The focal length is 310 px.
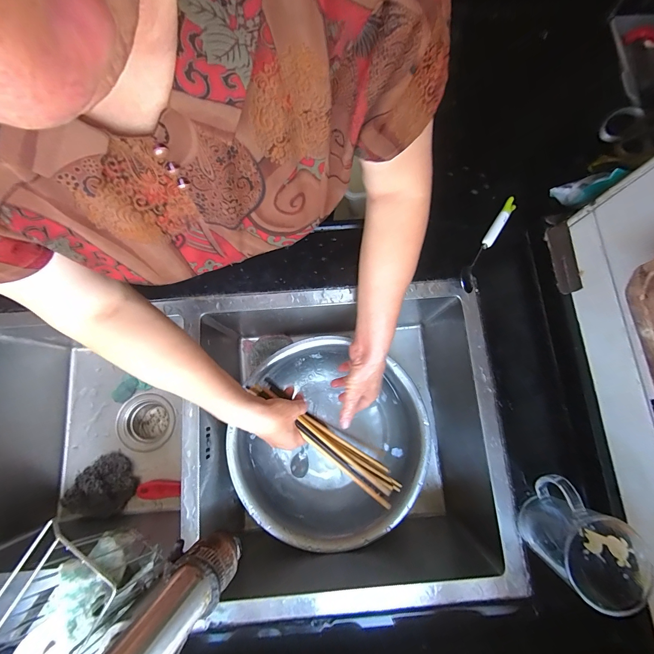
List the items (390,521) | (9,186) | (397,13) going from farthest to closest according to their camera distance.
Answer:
(390,521)
(9,186)
(397,13)

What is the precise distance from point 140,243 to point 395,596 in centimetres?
50.9

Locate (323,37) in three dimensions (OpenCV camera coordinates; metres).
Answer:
(-0.002, -0.174, 0.189)

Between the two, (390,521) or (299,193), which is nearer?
(299,193)

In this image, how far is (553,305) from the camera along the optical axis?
1.457ft

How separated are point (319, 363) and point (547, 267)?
1.295 feet

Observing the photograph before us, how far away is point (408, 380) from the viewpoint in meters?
0.557

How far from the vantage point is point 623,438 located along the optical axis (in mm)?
365

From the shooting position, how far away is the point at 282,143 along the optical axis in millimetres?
242

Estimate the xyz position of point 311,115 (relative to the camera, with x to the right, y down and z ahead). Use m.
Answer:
(-0.011, -0.157, 0.233)

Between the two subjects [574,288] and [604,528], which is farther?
[574,288]

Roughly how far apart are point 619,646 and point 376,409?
0.414 meters

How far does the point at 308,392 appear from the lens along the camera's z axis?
1.932 feet

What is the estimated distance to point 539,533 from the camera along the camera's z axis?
38.7 centimetres

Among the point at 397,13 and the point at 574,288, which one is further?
the point at 574,288

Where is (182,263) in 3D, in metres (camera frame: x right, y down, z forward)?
(-0.145, -0.064, 0.320)

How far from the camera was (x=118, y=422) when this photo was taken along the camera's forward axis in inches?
24.23

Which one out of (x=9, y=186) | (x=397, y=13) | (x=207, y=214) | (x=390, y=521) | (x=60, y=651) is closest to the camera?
(x=397, y=13)

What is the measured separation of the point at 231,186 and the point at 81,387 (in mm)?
591

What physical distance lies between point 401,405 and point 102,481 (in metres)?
0.553

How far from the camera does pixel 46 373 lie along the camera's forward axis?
0.581 meters

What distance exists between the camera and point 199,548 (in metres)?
0.177

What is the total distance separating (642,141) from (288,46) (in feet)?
2.205
